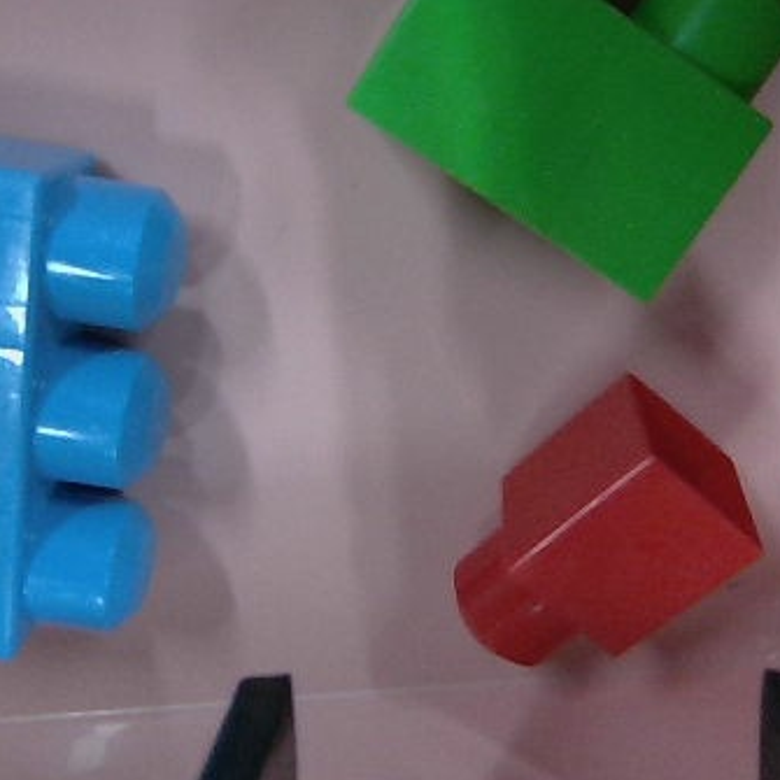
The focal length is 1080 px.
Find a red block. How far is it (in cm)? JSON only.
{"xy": [629, 520], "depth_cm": 19.7}
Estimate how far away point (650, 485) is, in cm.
19.4
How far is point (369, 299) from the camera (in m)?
0.222
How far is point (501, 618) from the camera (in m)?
0.210
